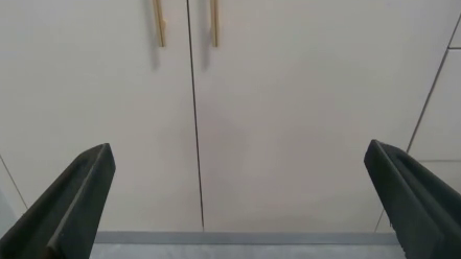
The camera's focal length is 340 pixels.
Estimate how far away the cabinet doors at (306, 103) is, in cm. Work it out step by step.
Physical span ≈ 39.2 cm
Endpoints: (197, 103), (422, 103)
Apparent span = 422 - 197 = 225 px
Depth = focal length × physical span / apparent span = 340 × 39.2 / 225 = 59.2 cm
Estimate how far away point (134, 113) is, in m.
0.612
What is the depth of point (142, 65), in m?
0.556
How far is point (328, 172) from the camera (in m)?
0.684
